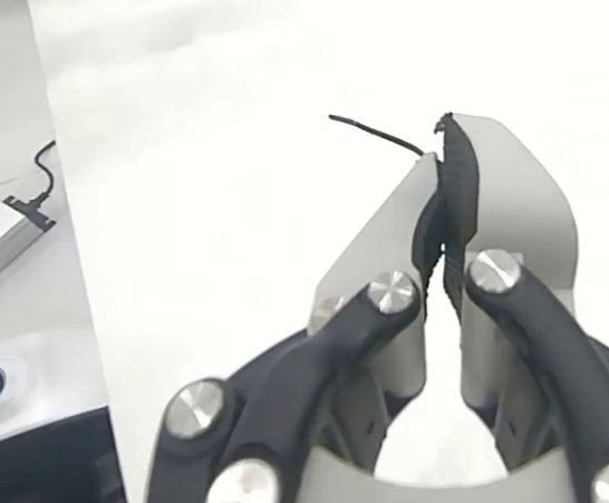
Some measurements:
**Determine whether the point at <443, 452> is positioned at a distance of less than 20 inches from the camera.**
Yep.

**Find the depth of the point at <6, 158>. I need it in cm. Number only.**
131.9

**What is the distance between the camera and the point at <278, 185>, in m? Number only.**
0.389

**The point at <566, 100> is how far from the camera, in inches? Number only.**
15.0

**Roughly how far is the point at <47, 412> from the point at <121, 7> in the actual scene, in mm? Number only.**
435

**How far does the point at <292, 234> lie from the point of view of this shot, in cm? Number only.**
37.0

